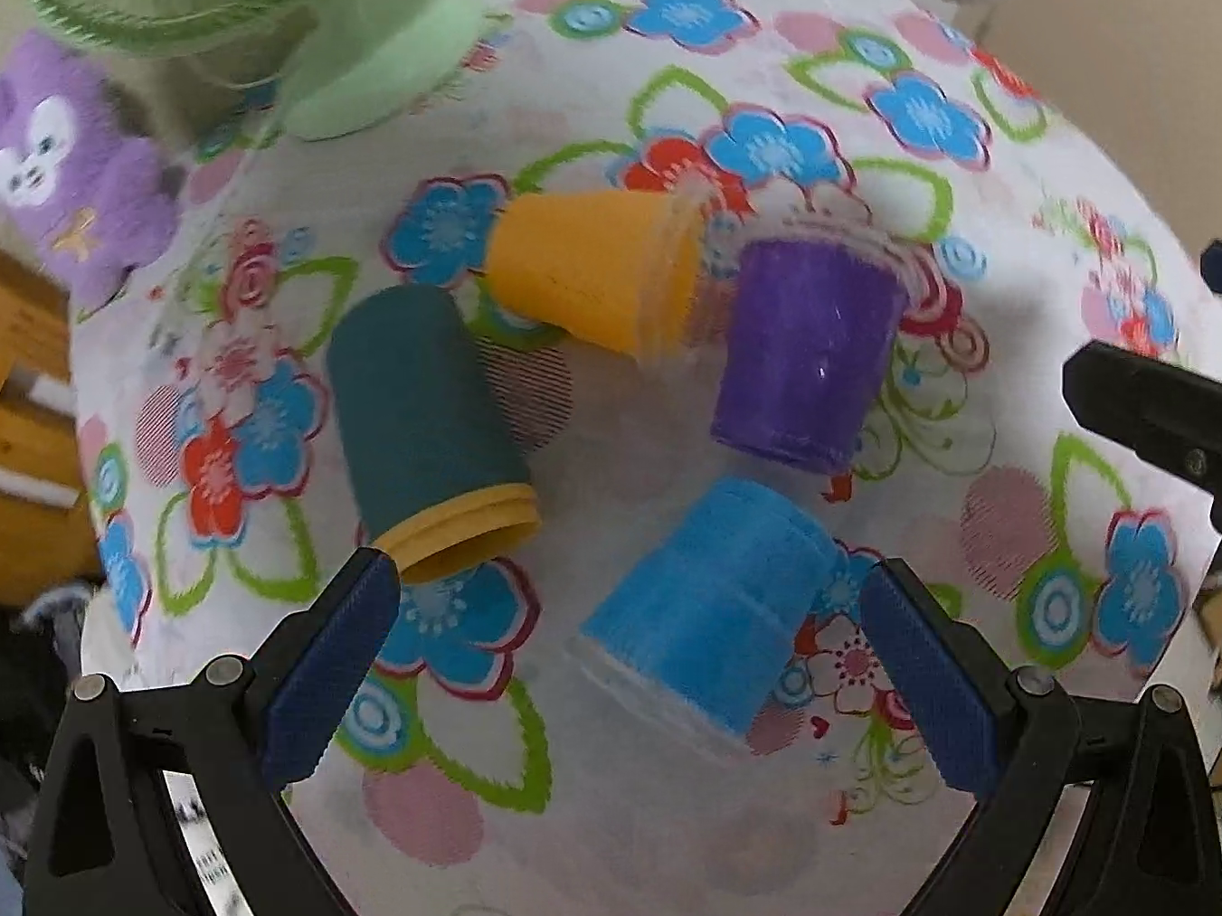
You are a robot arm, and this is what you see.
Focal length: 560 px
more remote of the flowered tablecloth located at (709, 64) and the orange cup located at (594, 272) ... flowered tablecloth
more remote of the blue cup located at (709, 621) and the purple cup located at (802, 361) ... purple cup
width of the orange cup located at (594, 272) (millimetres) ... 58
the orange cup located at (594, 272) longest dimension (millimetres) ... 91
